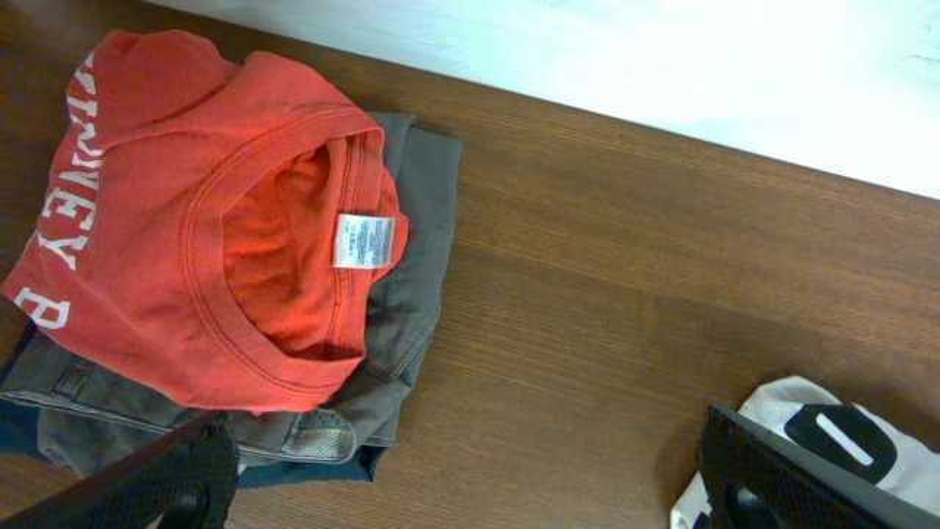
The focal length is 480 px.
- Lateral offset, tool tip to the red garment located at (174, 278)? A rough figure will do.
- Left: 0.18 meters.
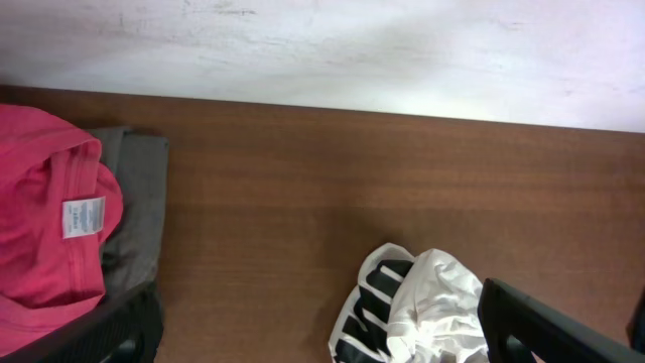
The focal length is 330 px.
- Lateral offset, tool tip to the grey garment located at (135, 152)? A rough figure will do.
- Left: 0.22 meters.
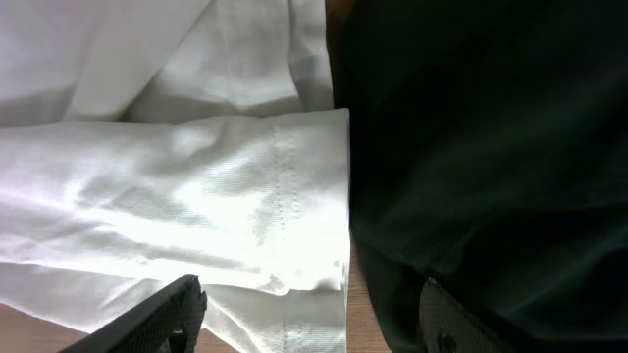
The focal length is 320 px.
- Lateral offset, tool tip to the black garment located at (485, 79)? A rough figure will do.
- Right: 0.05 meters.
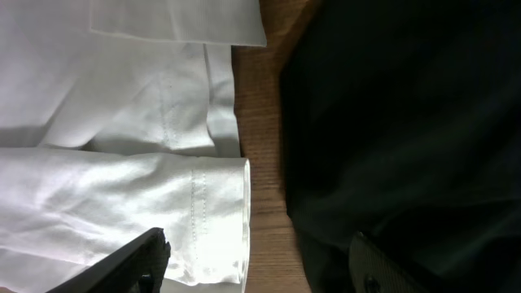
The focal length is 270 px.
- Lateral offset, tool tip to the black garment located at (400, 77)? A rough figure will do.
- Right: 0.06 meters.
